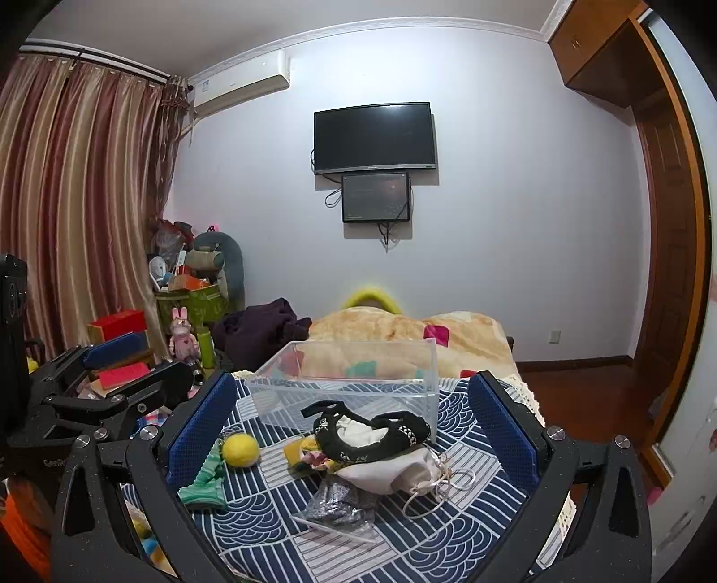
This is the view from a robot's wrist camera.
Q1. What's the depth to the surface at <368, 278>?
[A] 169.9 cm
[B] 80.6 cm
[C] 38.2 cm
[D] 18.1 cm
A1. A

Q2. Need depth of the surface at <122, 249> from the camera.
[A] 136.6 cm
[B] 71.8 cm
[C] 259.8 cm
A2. A

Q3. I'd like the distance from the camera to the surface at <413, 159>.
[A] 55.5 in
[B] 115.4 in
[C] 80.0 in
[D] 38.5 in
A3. A

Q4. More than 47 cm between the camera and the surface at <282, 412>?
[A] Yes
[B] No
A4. B

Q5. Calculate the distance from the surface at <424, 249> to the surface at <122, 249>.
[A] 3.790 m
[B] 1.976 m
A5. B

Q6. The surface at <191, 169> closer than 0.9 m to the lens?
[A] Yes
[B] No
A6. B

